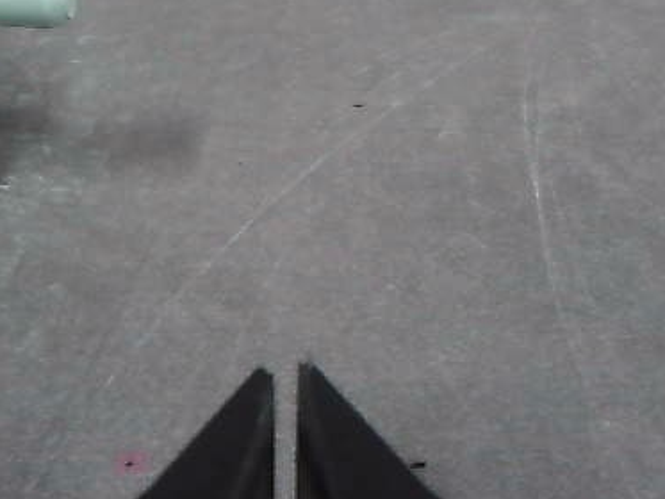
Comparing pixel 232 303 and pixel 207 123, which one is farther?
pixel 207 123

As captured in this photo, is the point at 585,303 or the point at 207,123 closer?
the point at 585,303

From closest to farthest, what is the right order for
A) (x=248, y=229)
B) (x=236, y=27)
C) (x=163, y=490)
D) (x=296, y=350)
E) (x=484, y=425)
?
(x=163, y=490)
(x=484, y=425)
(x=296, y=350)
(x=248, y=229)
(x=236, y=27)

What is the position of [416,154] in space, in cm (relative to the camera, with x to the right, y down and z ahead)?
(4.2, -4.9, 40.9)

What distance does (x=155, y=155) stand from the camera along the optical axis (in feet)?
1.30

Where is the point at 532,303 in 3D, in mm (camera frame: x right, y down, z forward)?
(78, 21, 321)

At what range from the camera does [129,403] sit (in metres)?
0.27

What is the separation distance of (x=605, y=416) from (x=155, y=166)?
22.9cm

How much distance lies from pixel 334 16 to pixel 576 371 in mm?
344

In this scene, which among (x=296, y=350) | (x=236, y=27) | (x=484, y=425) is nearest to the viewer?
(x=484, y=425)

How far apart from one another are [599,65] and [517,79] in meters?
0.06

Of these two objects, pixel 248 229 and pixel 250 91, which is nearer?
pixel 248 229

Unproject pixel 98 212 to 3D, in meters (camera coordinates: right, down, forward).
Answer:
(-0.104, -0.016, 0.353)

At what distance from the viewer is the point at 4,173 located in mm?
374

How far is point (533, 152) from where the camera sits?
0.42m

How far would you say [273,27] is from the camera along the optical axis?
53.6cm

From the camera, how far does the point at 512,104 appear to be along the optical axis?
1.503 feet

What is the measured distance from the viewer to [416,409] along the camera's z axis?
10.81 inches

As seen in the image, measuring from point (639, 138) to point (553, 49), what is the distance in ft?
0.38

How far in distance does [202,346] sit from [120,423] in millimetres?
43

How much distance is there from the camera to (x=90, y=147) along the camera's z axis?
1.308 feet

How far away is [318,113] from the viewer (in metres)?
0.44

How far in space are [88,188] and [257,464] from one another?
29.7 cm
